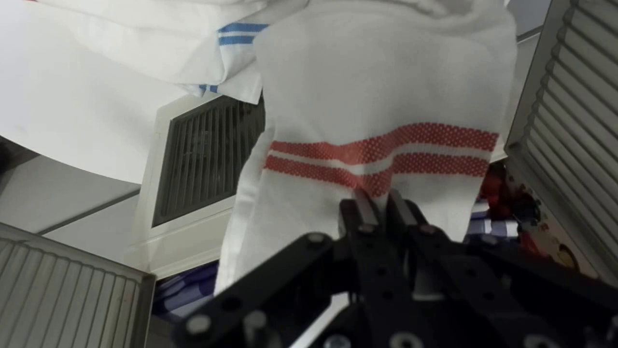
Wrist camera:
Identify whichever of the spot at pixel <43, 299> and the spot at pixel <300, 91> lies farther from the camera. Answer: The spot at pixel <43, 299>.
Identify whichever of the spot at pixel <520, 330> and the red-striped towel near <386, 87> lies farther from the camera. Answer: The red-striped towel near <386, 87>.
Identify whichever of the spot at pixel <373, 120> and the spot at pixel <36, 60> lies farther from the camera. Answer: The spot at pixel <36, 60>.
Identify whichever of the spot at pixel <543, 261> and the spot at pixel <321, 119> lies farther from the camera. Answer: The spot at pixel <321, 119>.
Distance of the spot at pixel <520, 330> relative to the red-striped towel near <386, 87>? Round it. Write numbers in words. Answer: Twelve centimetres.
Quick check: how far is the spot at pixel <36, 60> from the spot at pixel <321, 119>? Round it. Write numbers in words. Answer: Fifty-five centimetres.
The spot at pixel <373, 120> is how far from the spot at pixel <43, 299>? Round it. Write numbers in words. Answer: Thirty-two centimetres.
